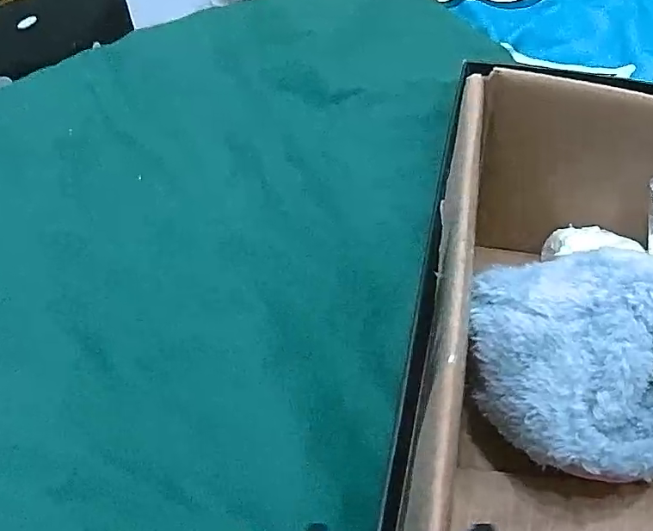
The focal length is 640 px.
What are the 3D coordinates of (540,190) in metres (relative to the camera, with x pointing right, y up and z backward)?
(0.085, 0.032, -0.248)

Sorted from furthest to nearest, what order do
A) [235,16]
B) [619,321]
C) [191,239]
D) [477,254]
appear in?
[235,16], [191,239], [477,254], [619,321]

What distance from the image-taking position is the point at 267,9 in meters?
0.456

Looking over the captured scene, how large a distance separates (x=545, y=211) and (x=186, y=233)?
17.6 cm

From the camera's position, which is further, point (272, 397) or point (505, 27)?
point (505, 27)

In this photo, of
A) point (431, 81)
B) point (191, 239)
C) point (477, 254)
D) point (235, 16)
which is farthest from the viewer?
point (235, 16)

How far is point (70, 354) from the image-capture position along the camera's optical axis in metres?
0.289

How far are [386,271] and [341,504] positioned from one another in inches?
4.40

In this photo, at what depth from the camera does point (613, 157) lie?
0.746ft

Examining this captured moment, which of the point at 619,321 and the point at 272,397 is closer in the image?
the point at 619,321

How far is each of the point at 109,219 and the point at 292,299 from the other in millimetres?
122

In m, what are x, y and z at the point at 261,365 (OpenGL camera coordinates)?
(-0.028, -0.042, -0.272)

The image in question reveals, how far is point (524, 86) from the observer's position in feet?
0.722

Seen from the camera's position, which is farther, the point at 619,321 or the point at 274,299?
the point at 274,299

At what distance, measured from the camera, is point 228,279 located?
0.304 m

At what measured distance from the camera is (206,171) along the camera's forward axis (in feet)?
1.155

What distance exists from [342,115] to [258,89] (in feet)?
0.207

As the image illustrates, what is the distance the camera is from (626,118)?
0.708 ft

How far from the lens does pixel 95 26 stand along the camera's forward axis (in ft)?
3.115

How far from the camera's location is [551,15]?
422 mm

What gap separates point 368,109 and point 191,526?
250 millimetres

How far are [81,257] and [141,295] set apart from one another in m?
0.050

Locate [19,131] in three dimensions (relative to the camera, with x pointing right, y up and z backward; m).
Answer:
(-0.212, 0.100, -0.402)
